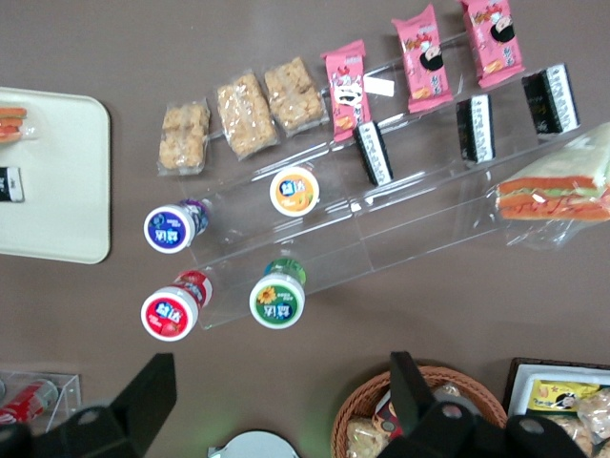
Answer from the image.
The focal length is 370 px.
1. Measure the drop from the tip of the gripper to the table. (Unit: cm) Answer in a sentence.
I'd estimate 44.0 centimeters.
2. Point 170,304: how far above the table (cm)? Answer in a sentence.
It's 23.2 centimeters up.
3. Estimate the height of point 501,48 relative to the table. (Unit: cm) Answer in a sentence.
Its height is 6.7 centimeters.
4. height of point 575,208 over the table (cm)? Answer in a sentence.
It's 23.5 centimeters up.
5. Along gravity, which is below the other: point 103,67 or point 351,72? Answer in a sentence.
It's point 103,67.
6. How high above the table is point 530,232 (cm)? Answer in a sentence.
It's 19.9 centimeters up.
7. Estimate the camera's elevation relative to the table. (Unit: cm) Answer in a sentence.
The camera is at 58.1 centimeters.
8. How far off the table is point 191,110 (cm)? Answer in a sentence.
Its height is 2.9 centimeters.
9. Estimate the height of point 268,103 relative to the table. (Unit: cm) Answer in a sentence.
It's 2.5 centimeters up.
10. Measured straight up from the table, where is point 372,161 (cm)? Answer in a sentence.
Its height is 14.5 centimeters.
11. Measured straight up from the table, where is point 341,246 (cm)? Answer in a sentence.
Its height is 0.0 centimeters.
